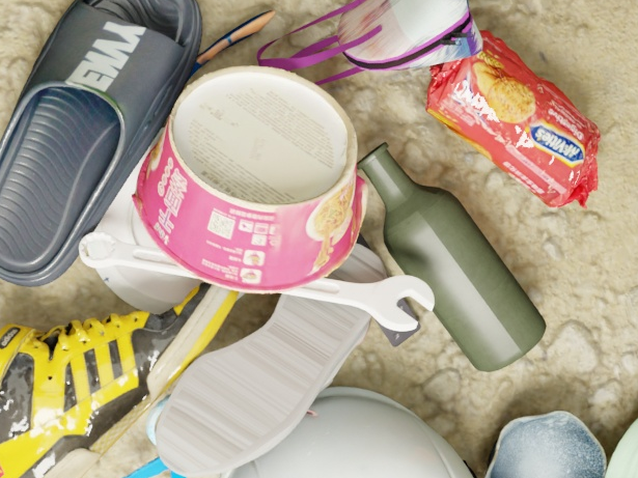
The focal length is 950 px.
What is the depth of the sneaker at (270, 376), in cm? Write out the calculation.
Edge pixels: (155, 448), (387, 274)
Physical size across the line of sight ≈ 22.8 cm
Apparent size = √((387 − 155)² + (448 − 274)²) = 290 px
Distance from the camera = focal length × physical size / apparent size = 950 × 22.8 / 290 = 74.7 cm
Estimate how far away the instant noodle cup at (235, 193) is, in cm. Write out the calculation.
Edge pixels: (133, 196), (365, 196)
Physical size across the line of sight ≈ 17.3 cm
Apparent size = 365 − 133 = 232 px
Distance from the camera = focal length × physical size / apparent size = 950 × 17.3 / 232 = 70.8 cm
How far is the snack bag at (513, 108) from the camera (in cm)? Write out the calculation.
Edge pixels: (436, 65), (595, 190)
Physical size across the line of sight ≈ 16.8 cm
Apparent size = √((595 − 436)² + (190 − 65)²) = 202 px
Distance from the camera = focal length × physical size / apparent size = 950 × 16.8 / 202 = 79.0 cm
